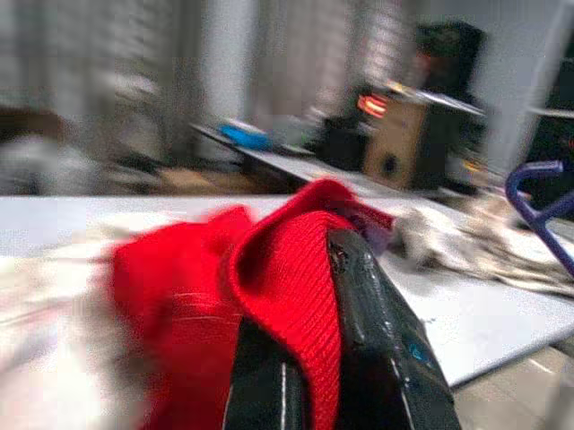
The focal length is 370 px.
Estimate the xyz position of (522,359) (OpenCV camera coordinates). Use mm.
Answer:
(299, 186, 469)

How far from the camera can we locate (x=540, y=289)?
2.205 ft

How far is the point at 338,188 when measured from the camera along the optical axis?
4.23 inches

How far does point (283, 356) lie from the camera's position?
55mm

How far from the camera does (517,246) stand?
2.367ft

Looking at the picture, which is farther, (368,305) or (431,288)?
(431,288)

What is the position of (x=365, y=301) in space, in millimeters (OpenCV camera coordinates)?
(12, 14, 60)

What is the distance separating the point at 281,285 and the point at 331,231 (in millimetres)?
18

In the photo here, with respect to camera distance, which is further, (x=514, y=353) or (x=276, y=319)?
(x=514, y=353)

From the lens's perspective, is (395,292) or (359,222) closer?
(395,292)

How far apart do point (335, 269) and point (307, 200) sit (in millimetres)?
33

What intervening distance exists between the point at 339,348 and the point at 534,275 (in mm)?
795

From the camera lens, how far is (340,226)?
84mm

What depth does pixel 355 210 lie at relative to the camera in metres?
0.111

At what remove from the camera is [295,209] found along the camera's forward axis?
3.58 inches

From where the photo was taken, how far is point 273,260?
0.070m

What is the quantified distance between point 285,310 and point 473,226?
77.6cm

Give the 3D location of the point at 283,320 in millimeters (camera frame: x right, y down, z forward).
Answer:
(-1, 17, 58)

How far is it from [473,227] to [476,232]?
0.046ft

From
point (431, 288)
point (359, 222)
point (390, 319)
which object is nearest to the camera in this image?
point (390, 319)

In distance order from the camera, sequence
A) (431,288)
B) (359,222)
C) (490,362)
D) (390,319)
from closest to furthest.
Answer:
(390,319), (359,222), (490,362), (431,288)

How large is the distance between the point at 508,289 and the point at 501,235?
0.364 ft

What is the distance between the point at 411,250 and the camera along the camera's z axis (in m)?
0.681
